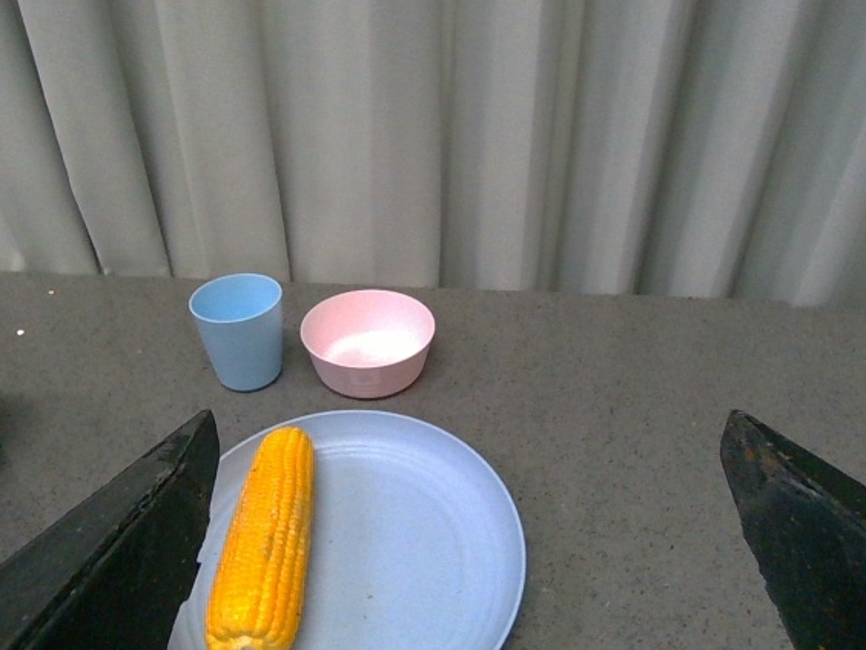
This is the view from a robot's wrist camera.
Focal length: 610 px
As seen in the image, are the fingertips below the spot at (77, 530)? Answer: No.
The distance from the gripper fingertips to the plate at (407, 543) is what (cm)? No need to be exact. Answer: 33 centimetres.
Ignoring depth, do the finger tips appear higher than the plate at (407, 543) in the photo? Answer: Yes.
